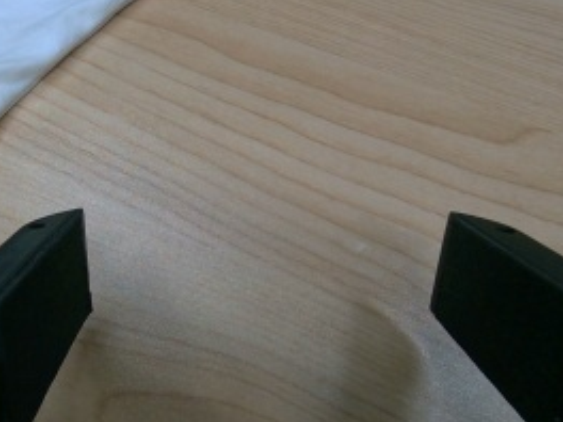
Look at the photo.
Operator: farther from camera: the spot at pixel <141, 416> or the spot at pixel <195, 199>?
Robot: The spot at pixel <195, 199>
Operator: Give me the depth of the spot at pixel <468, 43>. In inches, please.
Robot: 7.0in
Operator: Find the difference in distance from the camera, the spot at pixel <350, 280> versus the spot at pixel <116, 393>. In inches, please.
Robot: 1.0in
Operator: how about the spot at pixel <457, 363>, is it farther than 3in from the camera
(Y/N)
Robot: Y
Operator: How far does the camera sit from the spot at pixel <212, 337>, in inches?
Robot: 4.1in
